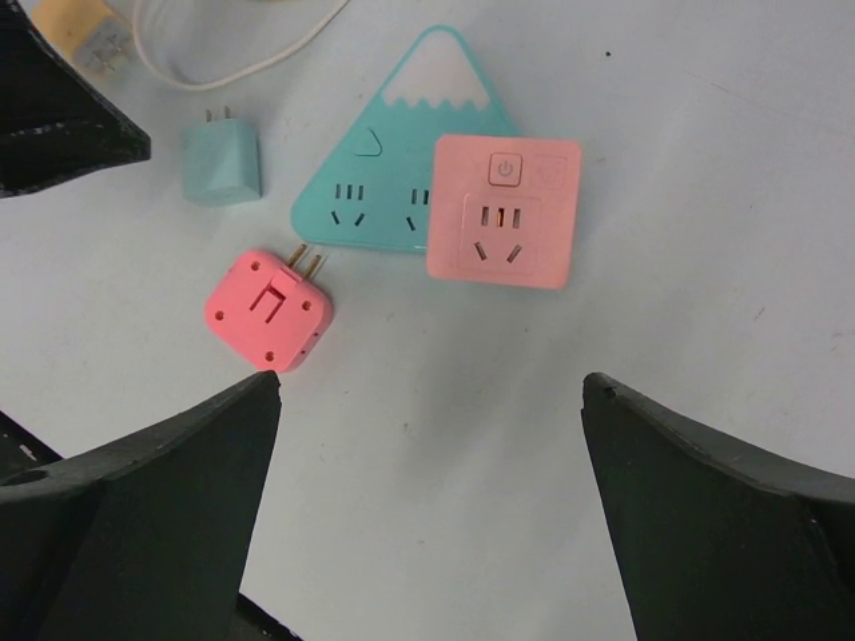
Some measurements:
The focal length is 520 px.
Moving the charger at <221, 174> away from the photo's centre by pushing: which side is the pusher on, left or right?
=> right
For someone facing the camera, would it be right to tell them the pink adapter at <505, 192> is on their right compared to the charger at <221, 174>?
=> no
